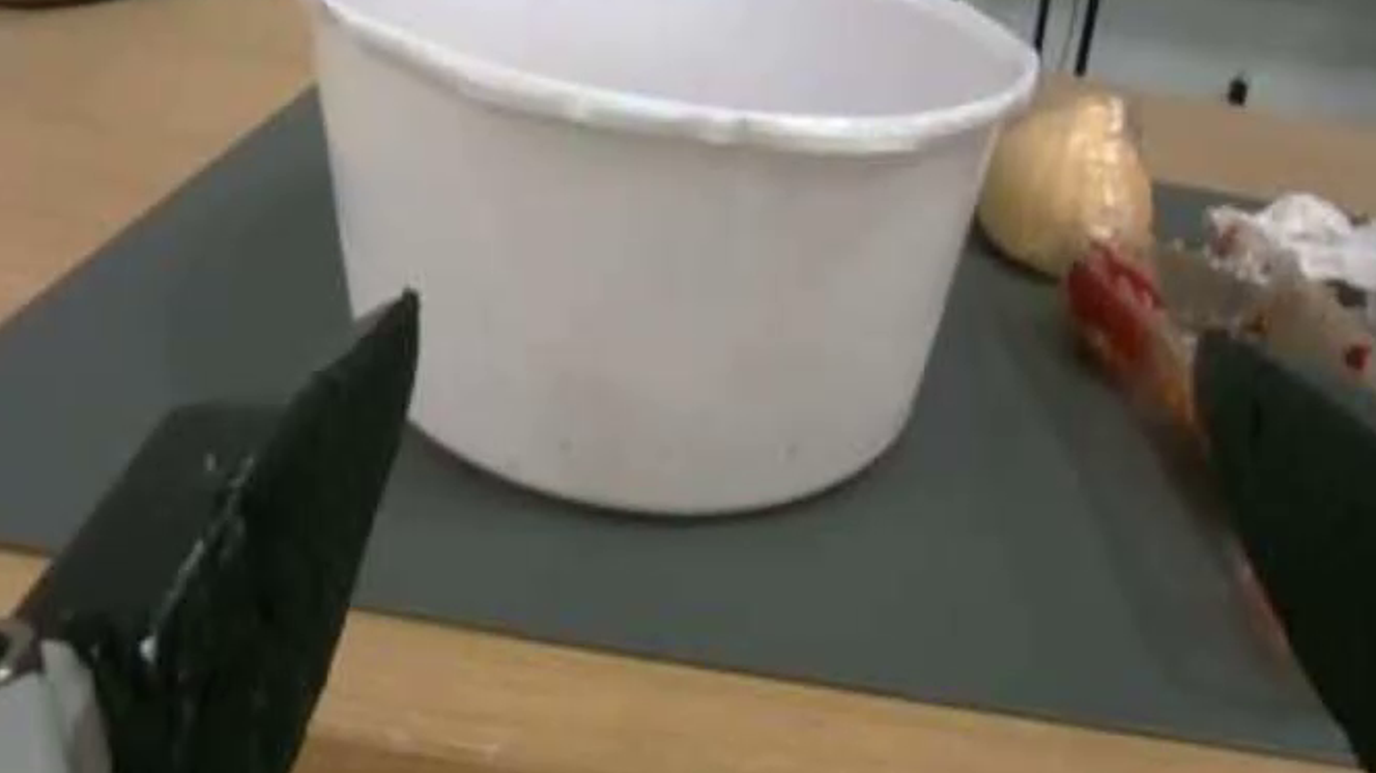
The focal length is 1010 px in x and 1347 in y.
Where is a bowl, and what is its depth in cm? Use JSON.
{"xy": [645, 228], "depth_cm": 22.4}
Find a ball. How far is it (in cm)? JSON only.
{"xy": [1064, 185], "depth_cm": 42.0}
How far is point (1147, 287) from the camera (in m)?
0.36
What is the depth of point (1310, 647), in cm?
10.4
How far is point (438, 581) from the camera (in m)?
0.24
